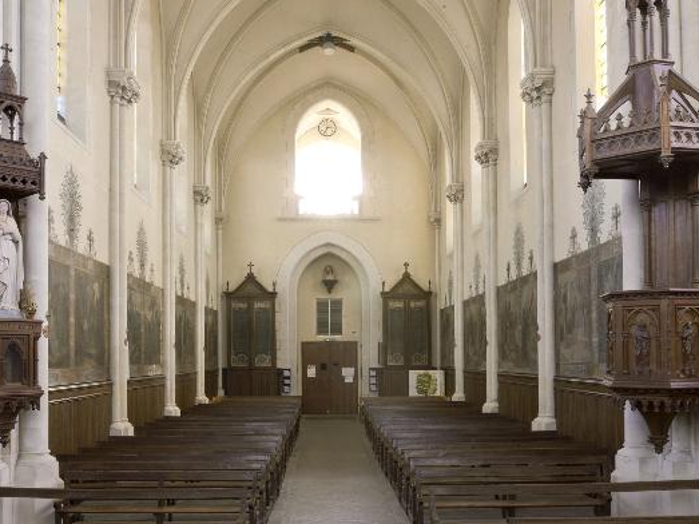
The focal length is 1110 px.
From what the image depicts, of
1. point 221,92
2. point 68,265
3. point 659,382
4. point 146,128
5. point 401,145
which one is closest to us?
point 659,382

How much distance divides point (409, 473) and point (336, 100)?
24406 mm

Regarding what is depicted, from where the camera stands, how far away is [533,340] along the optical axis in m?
20.7

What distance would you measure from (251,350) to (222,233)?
13.0 ft

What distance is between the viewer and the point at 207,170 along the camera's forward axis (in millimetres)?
31727

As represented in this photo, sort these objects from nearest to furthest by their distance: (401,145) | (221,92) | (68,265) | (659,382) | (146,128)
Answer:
1. (659,382)
2. (68,265)
3. (146,128)
4. (221,92)
5. (401,145)

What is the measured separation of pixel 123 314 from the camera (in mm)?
19153

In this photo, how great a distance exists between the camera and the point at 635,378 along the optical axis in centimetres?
1078

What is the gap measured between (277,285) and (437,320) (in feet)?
17.5

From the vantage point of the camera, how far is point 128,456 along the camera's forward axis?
46.3ft

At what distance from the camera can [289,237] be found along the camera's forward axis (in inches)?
1443

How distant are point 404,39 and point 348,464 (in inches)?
539

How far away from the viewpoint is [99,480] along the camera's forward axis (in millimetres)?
12197

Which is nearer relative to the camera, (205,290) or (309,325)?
(205,290)

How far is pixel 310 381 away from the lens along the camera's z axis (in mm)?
36861

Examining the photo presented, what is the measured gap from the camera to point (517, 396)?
885 inches

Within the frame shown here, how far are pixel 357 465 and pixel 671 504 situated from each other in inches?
382

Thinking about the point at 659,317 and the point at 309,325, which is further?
the point at 309,325

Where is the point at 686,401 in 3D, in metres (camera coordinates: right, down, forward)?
(3.22, 1.33, 10.76)

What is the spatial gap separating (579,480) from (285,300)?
2452 centimetres

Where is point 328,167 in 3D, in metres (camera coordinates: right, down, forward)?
(-0.72, -3.19, 37.64)

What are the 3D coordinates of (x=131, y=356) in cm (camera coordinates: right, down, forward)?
(-405, 175, 2071)

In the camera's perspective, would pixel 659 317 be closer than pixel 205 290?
Yes
